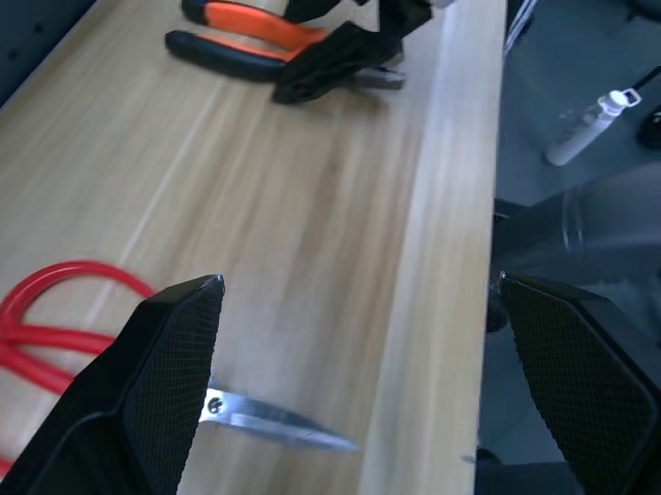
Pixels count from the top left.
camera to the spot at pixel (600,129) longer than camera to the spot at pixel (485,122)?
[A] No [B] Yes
B
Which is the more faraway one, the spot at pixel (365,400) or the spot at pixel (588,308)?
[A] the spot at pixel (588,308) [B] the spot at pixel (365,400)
B
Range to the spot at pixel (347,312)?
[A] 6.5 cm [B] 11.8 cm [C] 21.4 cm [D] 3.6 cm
C
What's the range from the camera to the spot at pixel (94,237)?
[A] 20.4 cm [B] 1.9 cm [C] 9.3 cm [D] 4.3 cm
A
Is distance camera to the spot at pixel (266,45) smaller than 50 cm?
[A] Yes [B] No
A
